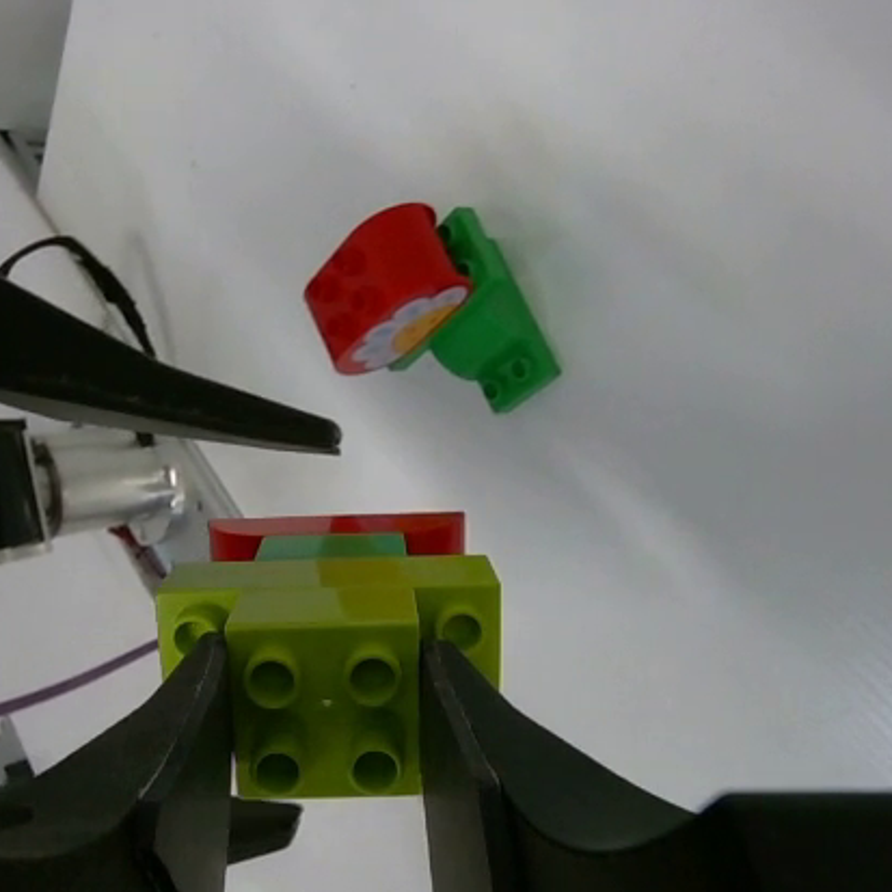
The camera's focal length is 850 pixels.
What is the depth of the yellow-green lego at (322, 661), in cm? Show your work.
Actual size ≈ 3.5 cm
Endpoints: (320, 587), (328, 794)
Apparent size = √((328 - 320)² + (794 - 587)²) = 207 px
Depth = focal length · actual size / apparent size = 850 · 3.5 / 207 = 14.4 cm
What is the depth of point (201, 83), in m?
0.462
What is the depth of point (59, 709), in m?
0.791
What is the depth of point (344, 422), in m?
0.427
